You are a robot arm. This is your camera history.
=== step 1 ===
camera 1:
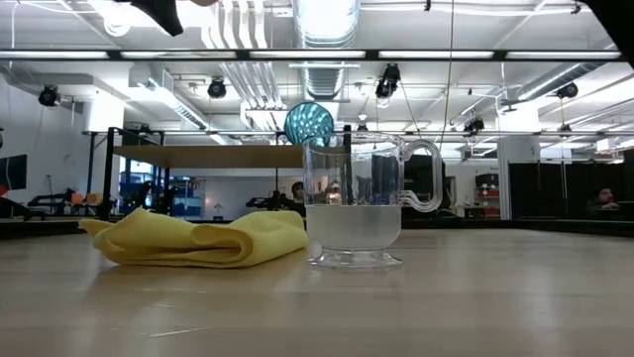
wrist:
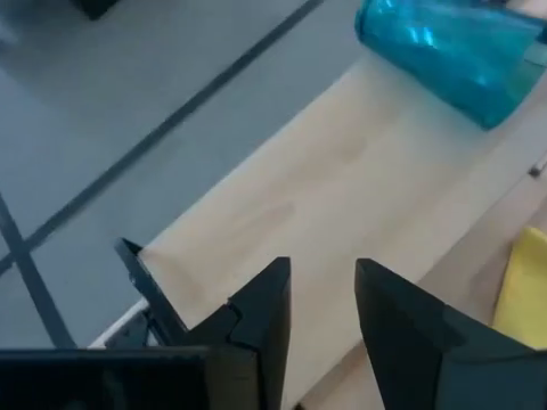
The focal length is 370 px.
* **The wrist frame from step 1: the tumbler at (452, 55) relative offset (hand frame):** Right 119 millimeters / up 71 millimeters / forward 221 millimeters
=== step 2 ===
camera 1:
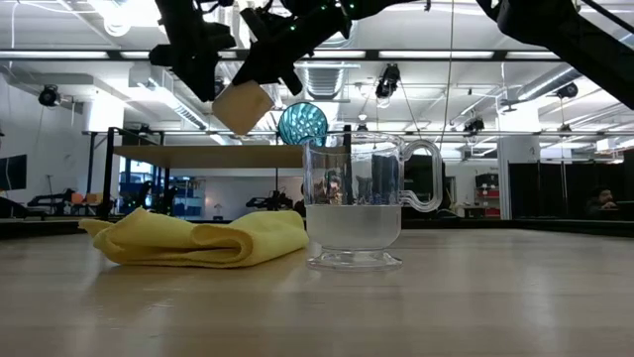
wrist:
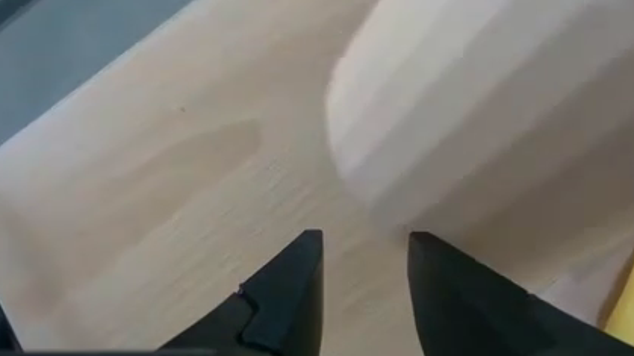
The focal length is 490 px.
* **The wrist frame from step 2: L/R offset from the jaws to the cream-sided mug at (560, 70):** Right 27 millimeters
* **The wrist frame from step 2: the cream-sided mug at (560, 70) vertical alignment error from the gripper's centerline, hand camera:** Up 43 millimeters
